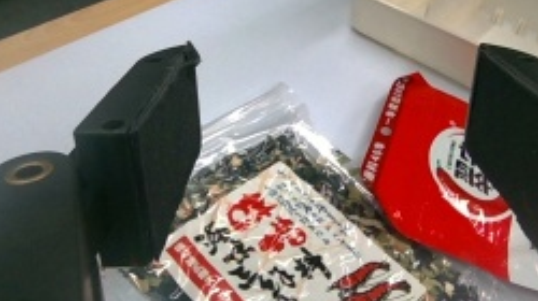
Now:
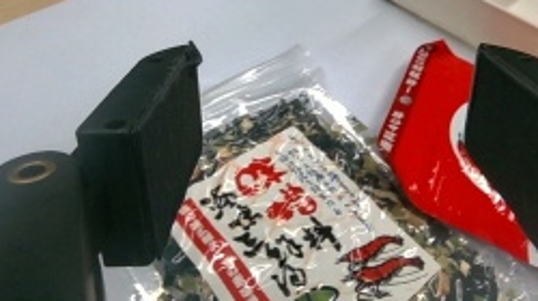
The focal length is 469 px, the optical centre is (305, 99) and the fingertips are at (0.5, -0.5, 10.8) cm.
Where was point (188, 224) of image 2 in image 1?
[184, 261]
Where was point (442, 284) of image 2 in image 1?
out of view
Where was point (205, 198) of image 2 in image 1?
[199, 235]
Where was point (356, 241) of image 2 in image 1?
[345, 269]
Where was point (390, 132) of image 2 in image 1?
[372, 162]
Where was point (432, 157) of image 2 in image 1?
[414, 184]
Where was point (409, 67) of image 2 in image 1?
[388, 100]
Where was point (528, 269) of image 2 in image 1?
[508, 287]
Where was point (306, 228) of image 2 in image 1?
[297, 259]
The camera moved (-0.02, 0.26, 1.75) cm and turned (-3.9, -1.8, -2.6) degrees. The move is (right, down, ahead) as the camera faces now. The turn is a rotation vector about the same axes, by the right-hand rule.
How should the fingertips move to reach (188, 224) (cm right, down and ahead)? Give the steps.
In image 1: (184, 261)
Lens distortion: small
With the camera's turn undone = (184, 261) rotated by (3.9, 1.8, 2.6) degrees = (196, 220)
Shift in x = 196 - 188 = 8 px, too small to triangulate
Depth ~ 24.2 cm
Right of the camera = (x - centre x) * depth / focal length = (188 - 305) * 24.2 / 469 = -6.0 cm
Down from the camera = (y - centre y) * depth / focal length = (224 - 99) * 24.2 / 469 = 6.4 cm
Offset = (right, down, depth) - fingertips = (-6.0, 6.4, 24.2) - (0.5, -0.5, 10.8) = (-6.5, 6.9, 13.4) cm
Between the fingers? no
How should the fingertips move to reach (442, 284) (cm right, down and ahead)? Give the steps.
In image 1: out of view, so can't triangulate
Depth ~ 23.5 cm
Right of the camera = (x - centre x) * depth / focal length = (442 - 305) * 23.5 / 469 = 6.9 cm
Down from the camera = (y - centre y) * depth / focal length = (284 - 99) * 23.5 / 469 = 9.3 cm
Offset = (right, down, depth) - fingertips = (6.9, 9.3, 23.5) - (0.5, -0.5, 10.8) = (6.4, 9.8, 12.7) cm
Between the fingers? no
